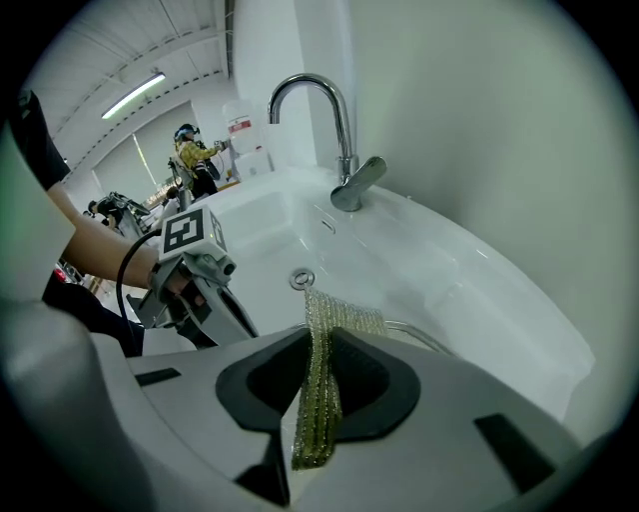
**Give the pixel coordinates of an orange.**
Can't see any orange

